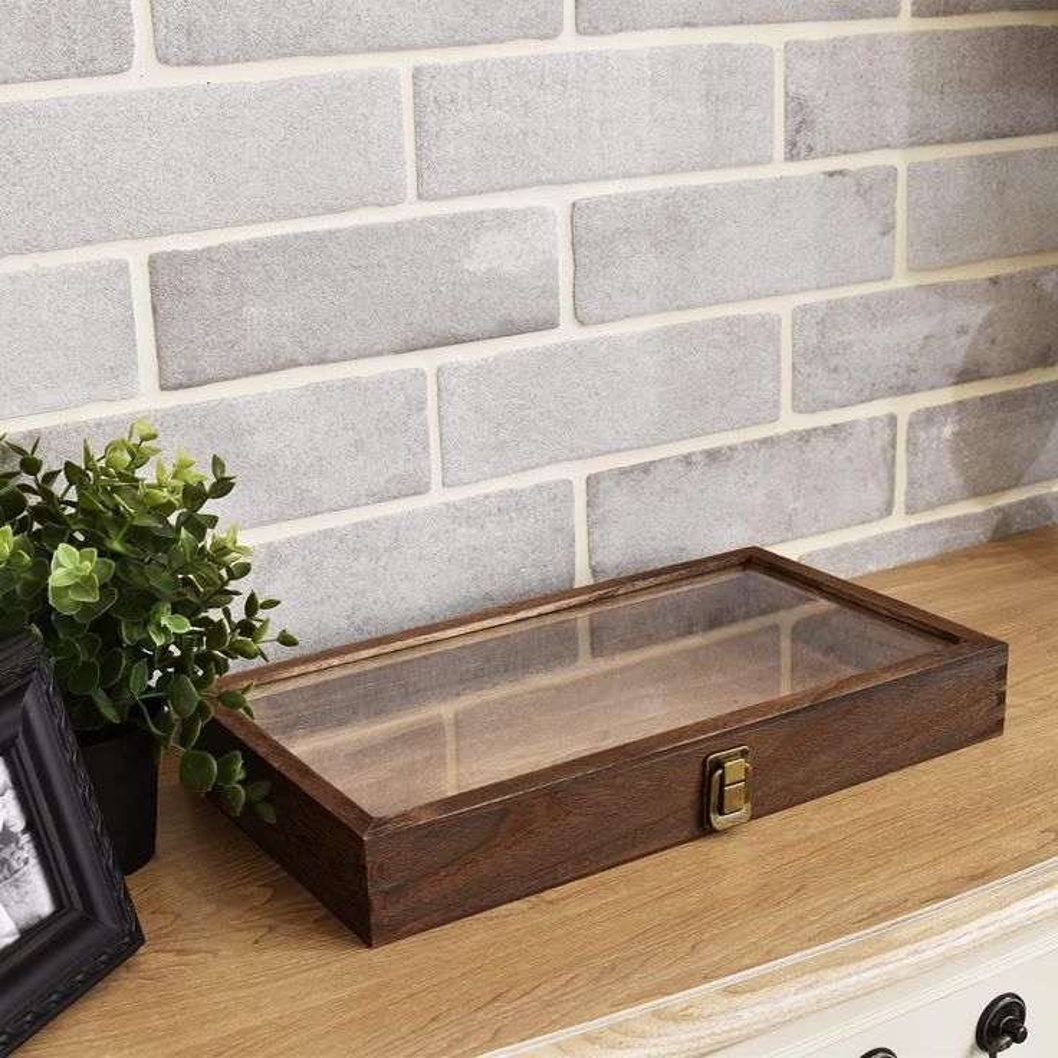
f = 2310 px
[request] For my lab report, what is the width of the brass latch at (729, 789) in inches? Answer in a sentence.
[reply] Width-wise, the brass latch at (729, 789) comes in at 0.9in.
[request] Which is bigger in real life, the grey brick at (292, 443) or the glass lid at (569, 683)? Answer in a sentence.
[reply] Setting the grey brick at (292, 443) against the glass lid at (569, 683), the bigger one is the glass lid.
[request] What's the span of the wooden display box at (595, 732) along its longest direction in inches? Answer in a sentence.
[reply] The estimate for the length of the wooden display box at (595, 732) is 15.6in.
